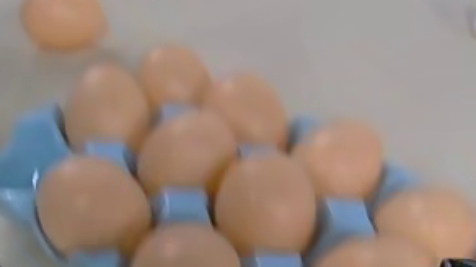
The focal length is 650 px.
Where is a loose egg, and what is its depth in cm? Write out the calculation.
Pixel: (62, 12)
Edge pixels: (21, 25), (101, 10)
Apparent size = √((101 - 21)² + (25 - 10)²) = 81 px
Real size ≈ 4.9 cm
Distance from the camera = focal length · real size / apparent size = 650 · 4.9 / 81 = 39.3 cm
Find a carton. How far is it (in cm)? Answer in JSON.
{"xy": [23, 158], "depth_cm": 29.0}
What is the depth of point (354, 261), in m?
0.23
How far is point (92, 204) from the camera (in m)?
0.24
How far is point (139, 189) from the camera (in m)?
0.25
